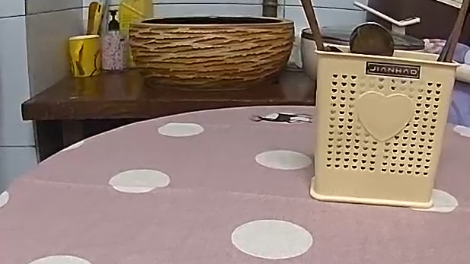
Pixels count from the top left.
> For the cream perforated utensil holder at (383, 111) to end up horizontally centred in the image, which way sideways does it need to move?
left
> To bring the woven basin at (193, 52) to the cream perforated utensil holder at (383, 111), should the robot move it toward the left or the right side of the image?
right
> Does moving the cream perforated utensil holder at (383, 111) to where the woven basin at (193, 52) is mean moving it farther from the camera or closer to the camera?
farther
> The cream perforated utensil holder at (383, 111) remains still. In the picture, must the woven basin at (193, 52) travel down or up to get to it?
down
